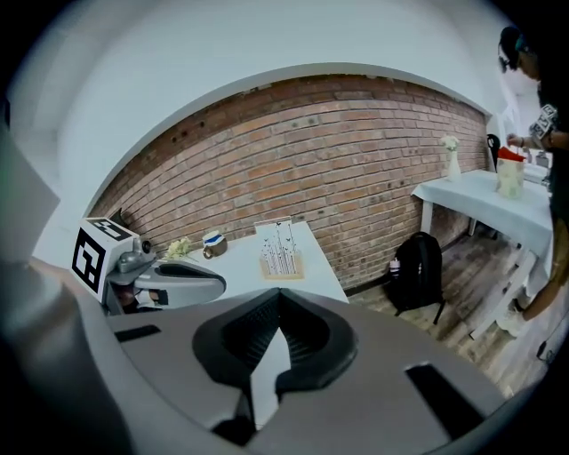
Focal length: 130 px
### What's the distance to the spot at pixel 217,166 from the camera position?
24.7 inches.

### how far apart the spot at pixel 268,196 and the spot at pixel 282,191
3.1 inches.

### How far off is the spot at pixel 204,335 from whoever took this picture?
1.6 inches.

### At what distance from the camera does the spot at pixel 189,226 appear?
29.1 inches.

